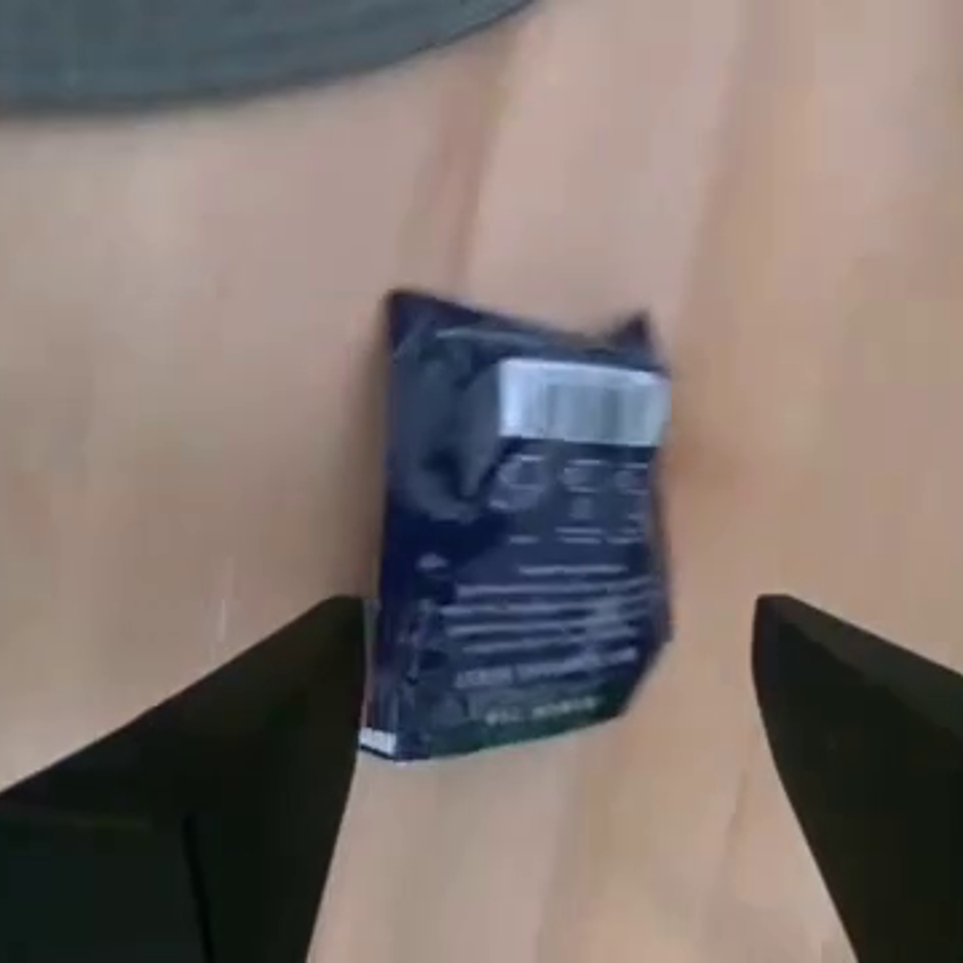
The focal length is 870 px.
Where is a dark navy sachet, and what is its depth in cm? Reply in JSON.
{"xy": [522, 587], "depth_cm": 13.5}
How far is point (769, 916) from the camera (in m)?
0.20
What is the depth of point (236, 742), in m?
0.07
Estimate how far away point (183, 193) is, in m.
0.12
